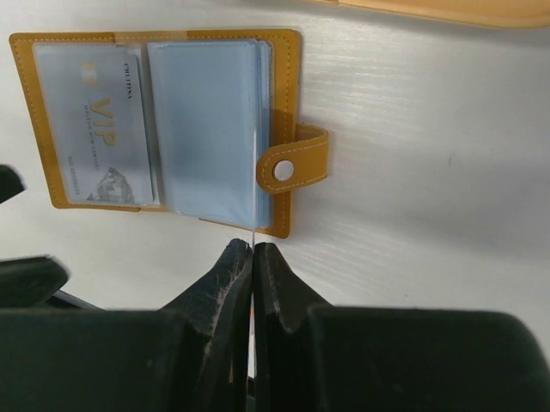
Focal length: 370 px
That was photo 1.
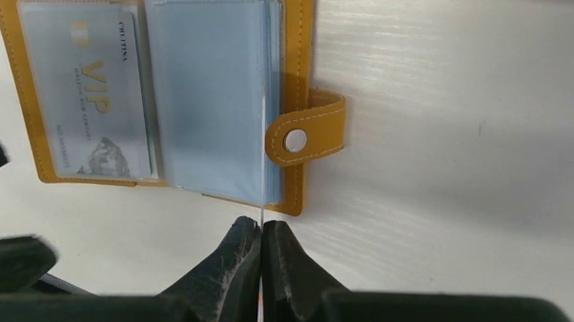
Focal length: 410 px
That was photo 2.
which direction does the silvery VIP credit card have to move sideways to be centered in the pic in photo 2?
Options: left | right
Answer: right
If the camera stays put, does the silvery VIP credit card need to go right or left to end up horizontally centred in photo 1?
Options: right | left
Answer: right
